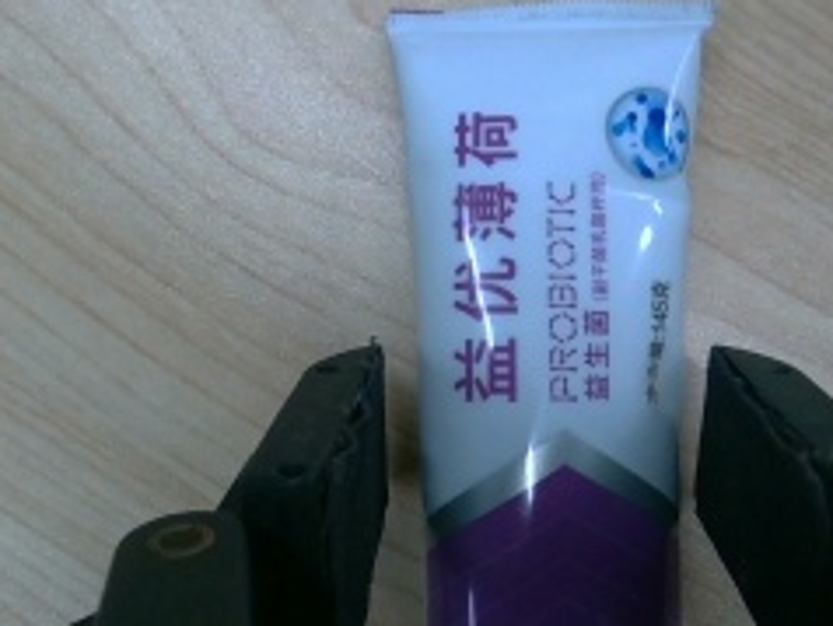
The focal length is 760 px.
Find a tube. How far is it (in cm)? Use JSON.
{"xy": [547, 85], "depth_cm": 10.4}
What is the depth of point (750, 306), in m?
0.117
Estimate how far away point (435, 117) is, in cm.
10.4
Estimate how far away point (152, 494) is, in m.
0.114
